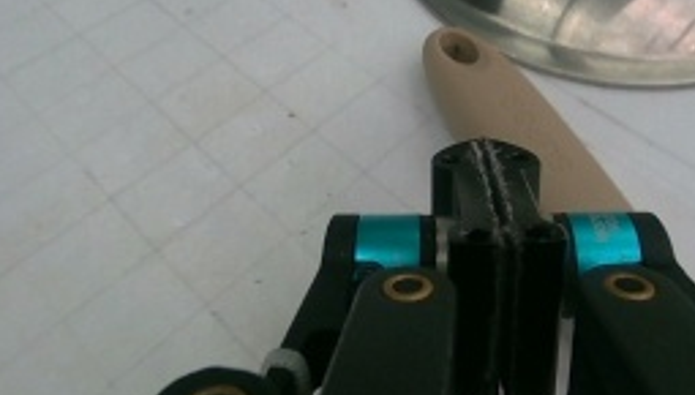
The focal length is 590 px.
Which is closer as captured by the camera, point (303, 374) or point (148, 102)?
point (303, 374)

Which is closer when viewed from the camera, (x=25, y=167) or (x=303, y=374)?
(x=303, y=374)

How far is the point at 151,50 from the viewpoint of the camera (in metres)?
0.178

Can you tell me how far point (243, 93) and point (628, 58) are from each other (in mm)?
106

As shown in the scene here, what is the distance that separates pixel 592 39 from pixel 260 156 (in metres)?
0.097

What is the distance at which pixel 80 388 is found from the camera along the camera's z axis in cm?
12.7

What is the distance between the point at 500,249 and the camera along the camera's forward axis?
0.231 feet

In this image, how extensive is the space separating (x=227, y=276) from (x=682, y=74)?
0.128m

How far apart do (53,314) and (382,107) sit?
0.090 metres

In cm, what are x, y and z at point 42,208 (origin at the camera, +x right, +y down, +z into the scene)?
(-7.2, 0.2, 15.2)

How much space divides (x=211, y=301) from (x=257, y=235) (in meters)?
0.018

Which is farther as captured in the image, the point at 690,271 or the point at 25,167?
the point at 25,167

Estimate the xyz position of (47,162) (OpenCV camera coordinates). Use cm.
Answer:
(-7.5, -0.9, 15.9)

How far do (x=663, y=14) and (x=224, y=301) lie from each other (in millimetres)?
140

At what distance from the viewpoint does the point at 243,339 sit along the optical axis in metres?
0.128

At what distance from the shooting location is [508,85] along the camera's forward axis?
0.134 metres

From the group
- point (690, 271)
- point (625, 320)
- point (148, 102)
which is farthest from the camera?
point (148, 102)

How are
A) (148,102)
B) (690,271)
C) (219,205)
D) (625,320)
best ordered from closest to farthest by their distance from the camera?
(625,320) < (690,271) < (219,205) < (148,102)

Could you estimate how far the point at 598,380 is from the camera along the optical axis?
0.062 meters

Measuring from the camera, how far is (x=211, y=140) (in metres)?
0.158

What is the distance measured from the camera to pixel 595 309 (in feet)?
0.199

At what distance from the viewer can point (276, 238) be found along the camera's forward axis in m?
0.140

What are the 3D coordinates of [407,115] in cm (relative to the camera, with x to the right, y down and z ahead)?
(1.6, -2.2, 15.5)
